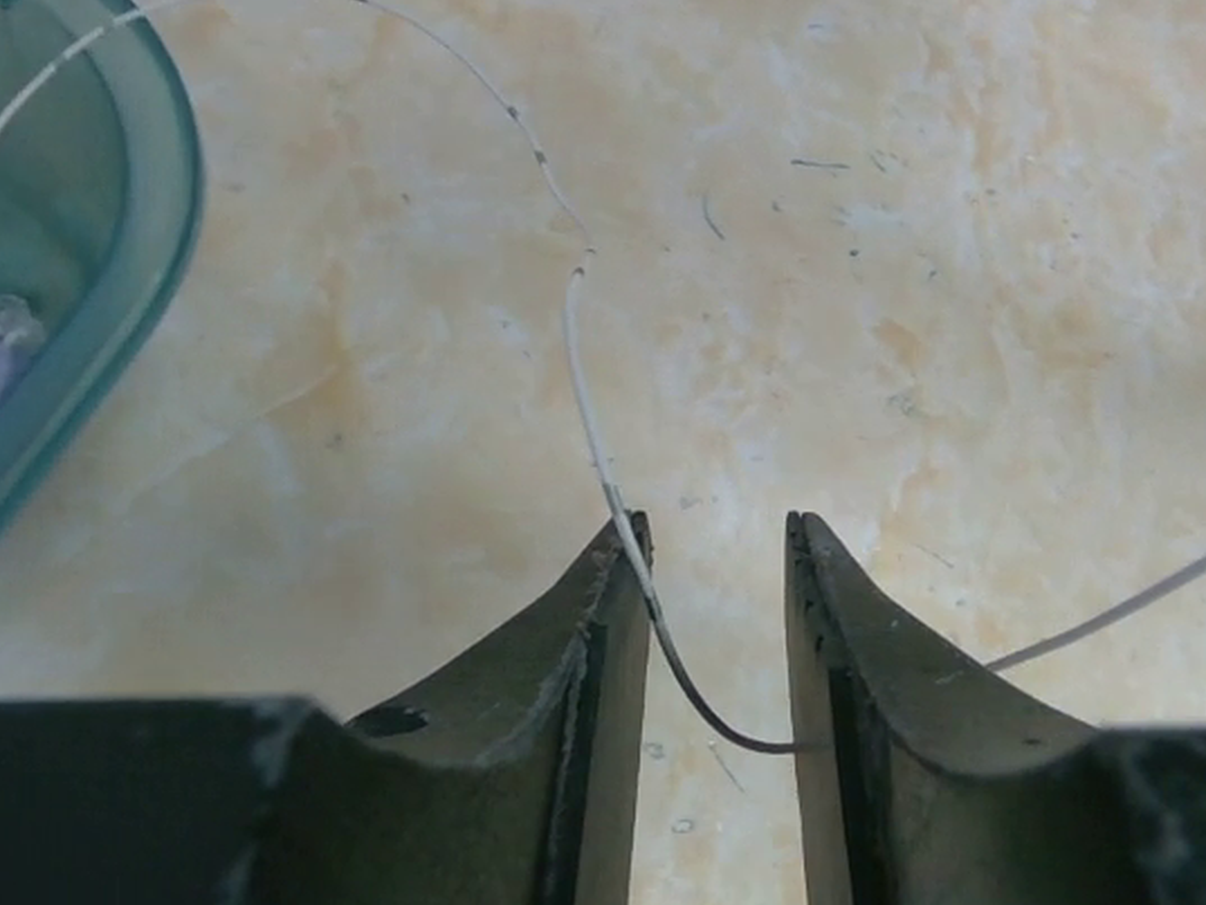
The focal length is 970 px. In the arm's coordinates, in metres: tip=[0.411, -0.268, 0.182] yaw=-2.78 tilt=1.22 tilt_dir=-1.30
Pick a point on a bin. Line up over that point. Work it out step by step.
Bin: pixel (153, 189)
Where the gripper would land: (589, 649)
Gap right in the picture ≈ -0.114 m
Gap up in the picture ≈ 0.089 m
Picture right, in the arm's axes = (cos(yaw), sin(yaw)) = (cos(-2.78), sin(-2.78)) = (-0.935, -0.354)
Picture up, in the arm's axes = (-sin(yaw), cos(yaw)) = (0.354, -0.935)
Move = gap right × picture right + gap up × picture up = -0.114 × (-0.935, -0.354) + 0.089 × (0.354, -0.935) = (0.138, -0.043) m
New position = tip + move = (0.411, -0.268) + (0.138, -0.043) = (0.549, -0.311) m
Distance to move = √(0.138² + (-0.043)²) = 0.145 m
Already lined up (within 0.02 m)? 0.145 ≥ 0.02, so no
